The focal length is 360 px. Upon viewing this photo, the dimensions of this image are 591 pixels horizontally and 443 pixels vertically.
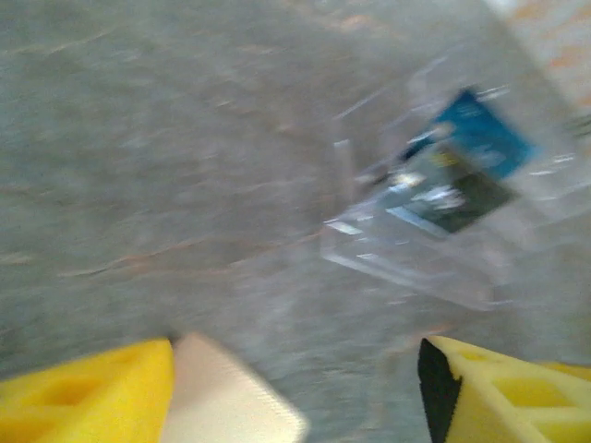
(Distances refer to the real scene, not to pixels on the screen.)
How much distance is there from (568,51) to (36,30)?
2.583 feet

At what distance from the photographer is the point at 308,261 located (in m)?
0.215

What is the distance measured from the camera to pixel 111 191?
0.513 ft

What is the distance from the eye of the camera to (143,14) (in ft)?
0.609

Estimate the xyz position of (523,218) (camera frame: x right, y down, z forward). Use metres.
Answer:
(0.188, -0.003, 0.292)

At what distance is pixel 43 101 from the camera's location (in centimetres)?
14.8

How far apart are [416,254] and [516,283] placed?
178mm

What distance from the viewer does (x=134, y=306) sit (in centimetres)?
15.2

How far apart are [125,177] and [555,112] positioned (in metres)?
0.752

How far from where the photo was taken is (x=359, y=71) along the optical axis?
29.3cm

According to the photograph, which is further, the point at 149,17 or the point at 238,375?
the point at 149,17

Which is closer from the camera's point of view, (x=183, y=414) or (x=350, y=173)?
(x=183, y=414)

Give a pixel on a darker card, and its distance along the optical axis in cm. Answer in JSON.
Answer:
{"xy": [452, 198], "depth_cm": 22.6}

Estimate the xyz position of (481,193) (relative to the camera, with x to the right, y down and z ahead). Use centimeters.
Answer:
(11.9, -1.8, 22.5)

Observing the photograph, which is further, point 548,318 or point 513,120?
point 513,120

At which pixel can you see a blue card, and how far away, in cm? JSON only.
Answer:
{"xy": [485, 135], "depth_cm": 20.9}

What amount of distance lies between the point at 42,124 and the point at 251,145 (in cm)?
10.0

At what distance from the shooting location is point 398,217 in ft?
0.761

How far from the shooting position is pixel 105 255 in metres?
0.150
